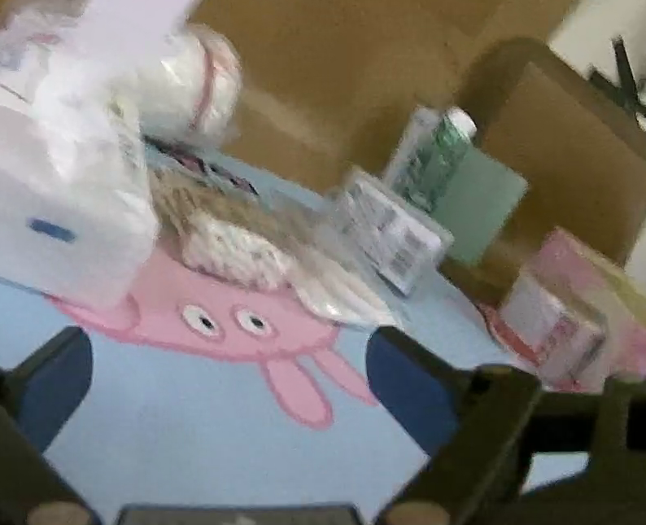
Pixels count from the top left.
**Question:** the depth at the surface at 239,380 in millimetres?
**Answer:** About 226 mm.

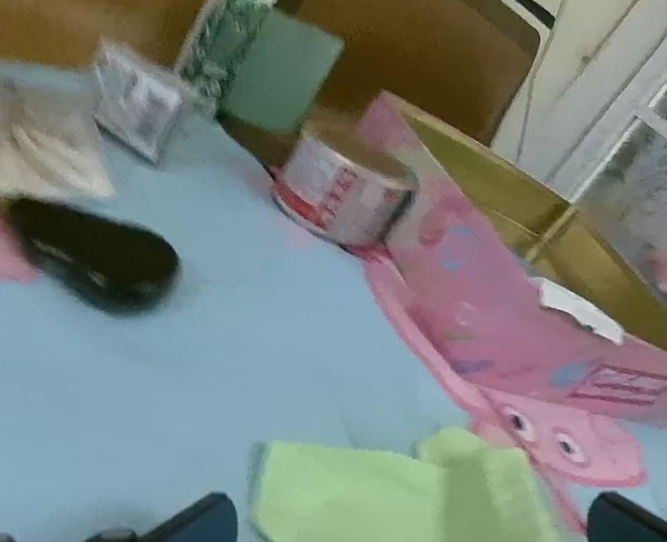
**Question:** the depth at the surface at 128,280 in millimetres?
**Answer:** About 205 mm.

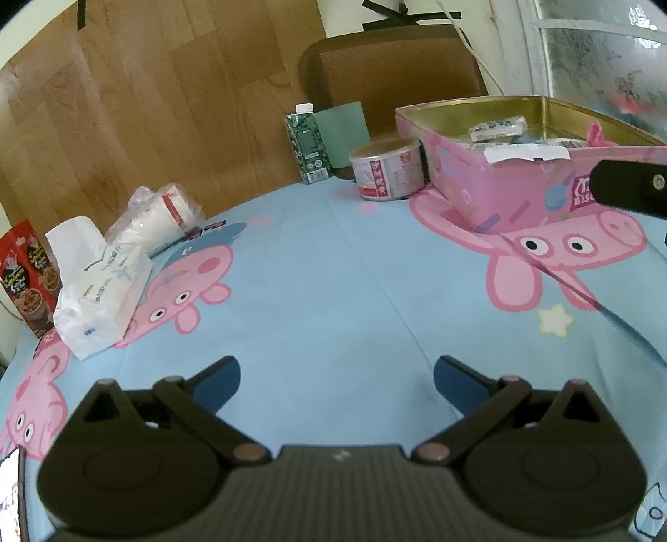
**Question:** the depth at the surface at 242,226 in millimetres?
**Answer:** About 381 mm.

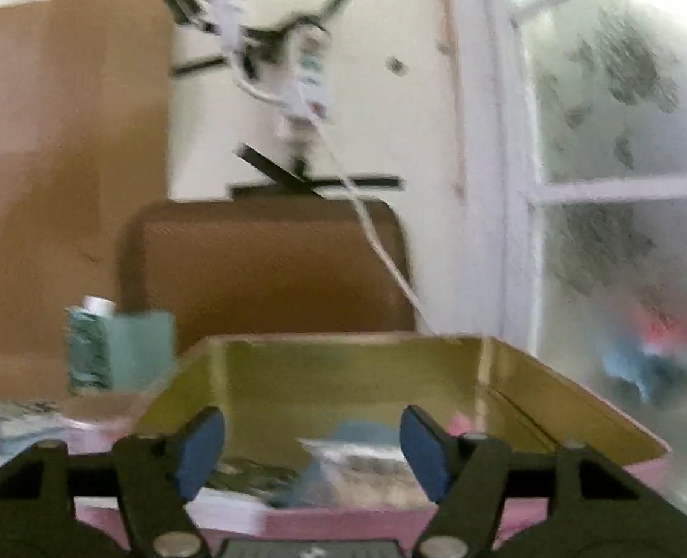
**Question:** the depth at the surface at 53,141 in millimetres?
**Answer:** About 436 mm.

